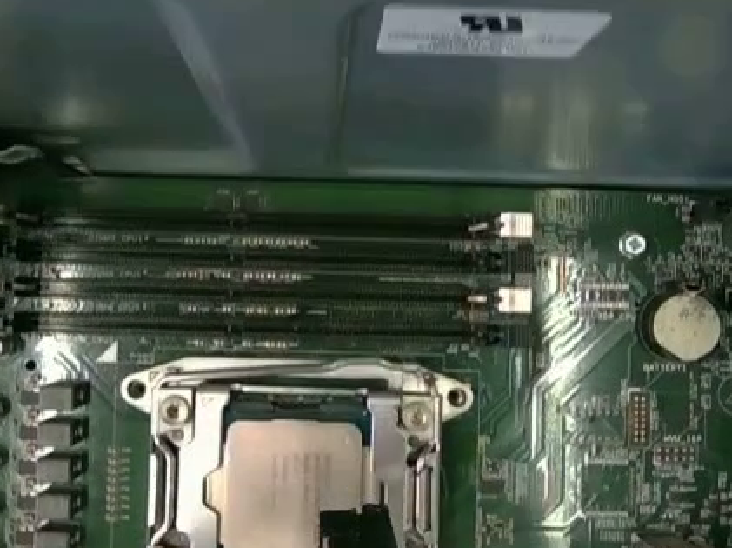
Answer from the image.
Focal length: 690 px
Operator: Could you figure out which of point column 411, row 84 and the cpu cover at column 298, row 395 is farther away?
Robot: The cpu cover at column 298, row 395.
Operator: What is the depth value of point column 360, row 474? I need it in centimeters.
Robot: 19.5 centimeters.
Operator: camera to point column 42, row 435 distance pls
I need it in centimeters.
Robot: 18.9 centimeters.
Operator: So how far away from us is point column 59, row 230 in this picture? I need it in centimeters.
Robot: 19.6 centimeters.
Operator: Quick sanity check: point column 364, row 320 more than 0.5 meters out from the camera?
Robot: No.
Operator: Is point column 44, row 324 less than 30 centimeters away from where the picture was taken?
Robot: Yes.
